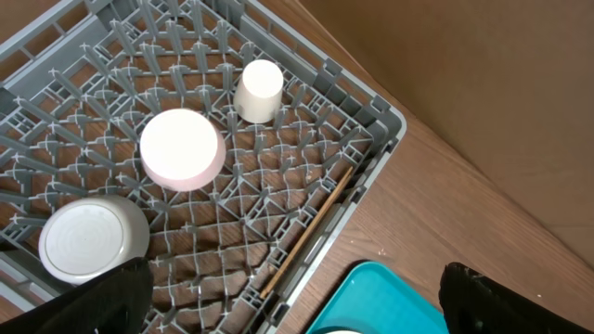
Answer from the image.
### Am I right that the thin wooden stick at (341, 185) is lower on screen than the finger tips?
no

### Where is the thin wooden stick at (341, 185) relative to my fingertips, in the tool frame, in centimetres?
7.3 centimetres right / 17.7 centimetres down / 37.3 centimetres forward

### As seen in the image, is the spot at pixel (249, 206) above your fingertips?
yes

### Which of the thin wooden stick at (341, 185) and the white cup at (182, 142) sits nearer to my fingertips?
the white cup

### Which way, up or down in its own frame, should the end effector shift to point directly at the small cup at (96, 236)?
down

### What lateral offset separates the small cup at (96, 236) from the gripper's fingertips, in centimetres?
23.7 centimetres left

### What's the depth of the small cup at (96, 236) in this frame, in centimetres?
roughly 35.2 centimetres

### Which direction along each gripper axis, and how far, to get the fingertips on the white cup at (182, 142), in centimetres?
15.3 centimetres left / 7.4 centimetres down / 30.4 centimetres forward

